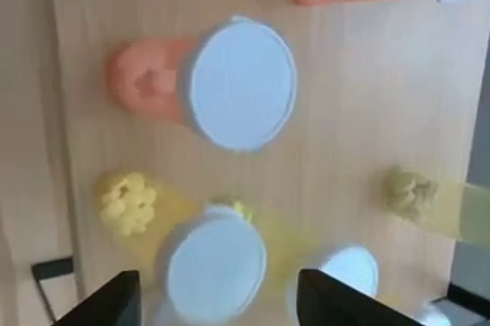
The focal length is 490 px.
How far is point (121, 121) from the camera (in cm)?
15.5
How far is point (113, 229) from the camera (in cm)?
16.3
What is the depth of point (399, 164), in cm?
21.7
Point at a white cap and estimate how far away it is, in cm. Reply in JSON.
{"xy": [239, 70], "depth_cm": 9.8}
